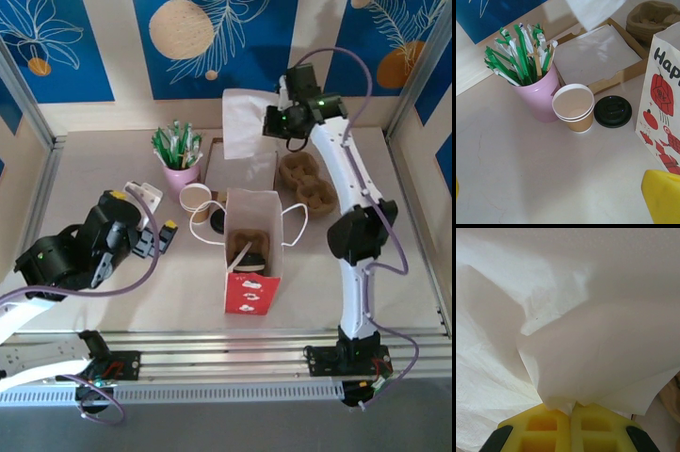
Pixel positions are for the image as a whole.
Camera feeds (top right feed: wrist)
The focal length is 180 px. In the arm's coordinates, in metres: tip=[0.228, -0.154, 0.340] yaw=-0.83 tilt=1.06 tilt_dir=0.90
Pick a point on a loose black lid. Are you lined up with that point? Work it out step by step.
Loose black lid: pixel (612, 111)
Spot straight below the gripper: (597, 219)
Offset right in the picture ≈ 0.072 m
Offset up in the picture ≈ 0.218 m
Picture right, in the arm's axes = (cos(yaw), sin(yaw)) = (cos(-0.83), sin(-0.83)) = (0.675, -0.738)
Picture up, in the arm's axes = (-sin(yaw), cos(yaw)) = (0.738, 0.675)
Move = offset right × picture right + offset up × picture up = 0.072 × (0.675, -0.738) + 0.218 × (0.738, 0.675) = (0.209, 0.094) m
Target = tip + move = (0.228, -0.154) + (0.209, 0.094) = (0.437, -0.060) m
Distance to move = √(0.209² + 0.094²) = 0.229 m
Lined up (within 0.02 m)? 0.229 ≥ 0.02, so no
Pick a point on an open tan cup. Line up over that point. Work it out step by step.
Open tan cup: pixel (574, 108)
Spot straight below the gripper: (597, 219)
Offset right in the picture ≈ -0.009 m
Offset up in the picture ≈ 0.192 m
Picture right, in the arm's axes = (cos(yaw), sin(yaw)) = (cos(-0.83), sin(-0.83)) = (0.675, -0.738)
Picture up, in the arm's axes = (-sin(yaw), cos(yaw)) = (0.738, 0.675)
Move = offset right × picture right + offset up × picture up = -0.009 × (0.675, -0.738) + 0.192 × (0.738, 0.675) = (0.136, 0.136) m
Target = tip + move = (0.228, -0.154) + (0.136, 0.136) = (0.364, -0.018) m
Distance to move = √(0.136² + 0.136²) = 0.192 m
Lined up before moving (within 0.02 m)? 0.192 ≥ 0.02, so no
